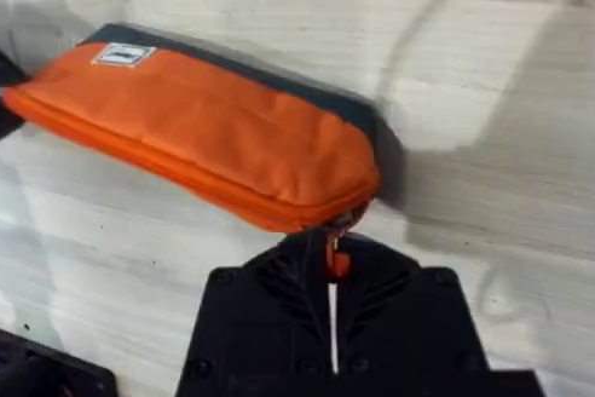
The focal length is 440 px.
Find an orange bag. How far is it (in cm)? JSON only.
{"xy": [250, 137], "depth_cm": 23.3}
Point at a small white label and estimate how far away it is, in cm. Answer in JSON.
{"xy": [125, 55], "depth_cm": 27.0}
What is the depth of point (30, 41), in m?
0.349
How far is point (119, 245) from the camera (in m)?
0.399
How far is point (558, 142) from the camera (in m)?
0.250
